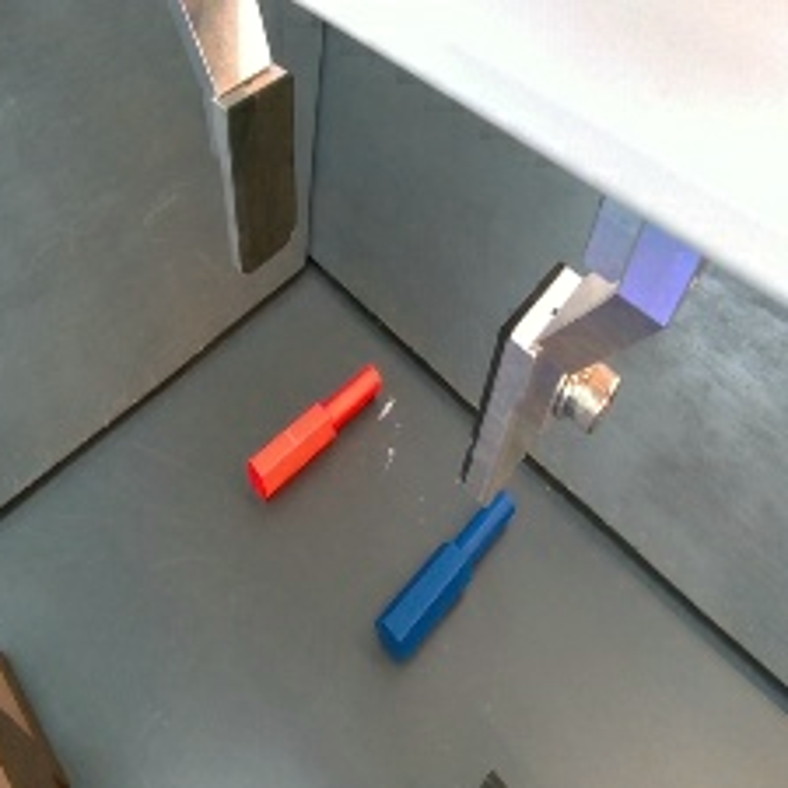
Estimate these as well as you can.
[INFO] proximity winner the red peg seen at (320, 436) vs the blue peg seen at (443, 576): The blue peg.
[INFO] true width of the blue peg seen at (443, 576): 23 mm.
